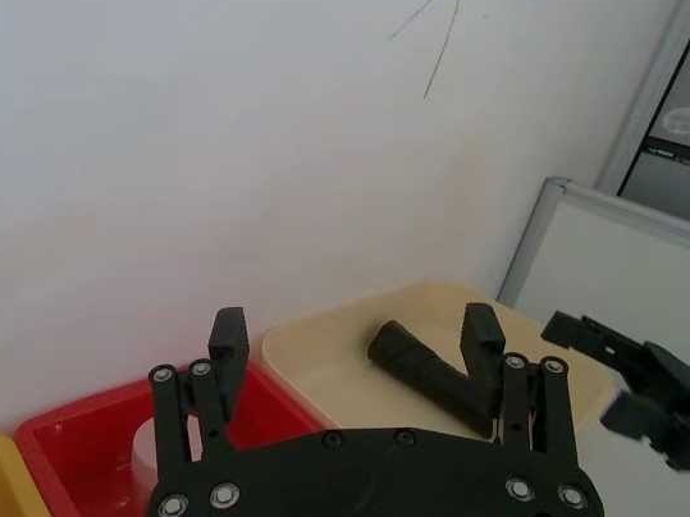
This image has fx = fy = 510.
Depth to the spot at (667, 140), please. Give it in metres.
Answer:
In this image, the depth of the spot at (667, 140) is roughly 0.888 metres.
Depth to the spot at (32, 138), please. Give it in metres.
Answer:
In this image, the depth of the spot at (32, 138) is roughly 0.261 metres.
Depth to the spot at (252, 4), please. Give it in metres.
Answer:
In this image, the depth of the spot at (252, 4) is roughly 0.329 metres.
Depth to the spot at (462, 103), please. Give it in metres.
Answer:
In this image, the depth of the spot at (462, 103) is roughly 0.546 metres.
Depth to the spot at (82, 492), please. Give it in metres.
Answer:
In this image, the depth of the spot at (82, 492) is roughly 0.354 metres.
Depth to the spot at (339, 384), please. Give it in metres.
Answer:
In this image, the depth of the spot at (339, 384) is roughly 0.590 metres.
